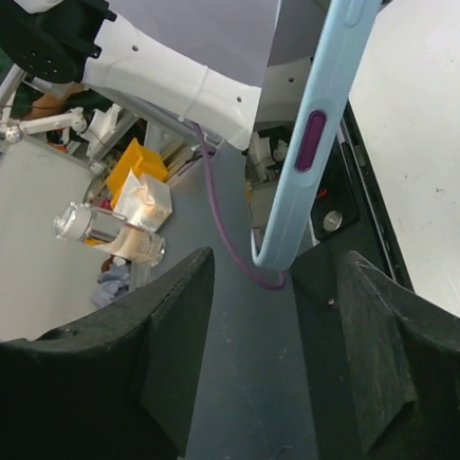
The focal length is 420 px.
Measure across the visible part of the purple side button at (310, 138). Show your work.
Actual size ≈ 1.9 cm
Edges: (300, 171), (320, 111)
Size in the image = √((320 - 300)² + (171 - 111)²) = 63 px
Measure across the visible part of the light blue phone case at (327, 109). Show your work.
Actual size ≈ 1.2 cm
Edges: (302, 100), (342, 114)
Size in the image = √((342 - 302)² + (114 - 100)²) = 42 px
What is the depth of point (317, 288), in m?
0.528
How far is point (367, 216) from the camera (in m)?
0.518
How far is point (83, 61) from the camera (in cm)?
40.0
